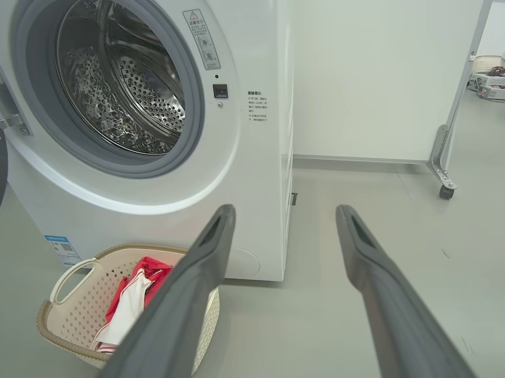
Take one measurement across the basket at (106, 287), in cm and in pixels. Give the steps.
Actual size ≈ 22.6 cm
Edges: (62, 348), (138, 245)
Apparent size = √((138 − 62)² + (348 − 245)²) = 128 px
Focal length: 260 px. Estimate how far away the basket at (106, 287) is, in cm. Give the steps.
Distance = focal length × actual size ÷ apparent size = 260 × 22.6 ÷ 128 = 45.9 cm
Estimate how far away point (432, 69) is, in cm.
88.8
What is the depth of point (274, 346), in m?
0.531
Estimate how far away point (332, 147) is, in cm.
107.9
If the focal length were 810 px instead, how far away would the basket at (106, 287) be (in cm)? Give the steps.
Distance = focal length × actual size ÷ apparent size = 810 × 22.6 ÷ 128 = 143.0 cm
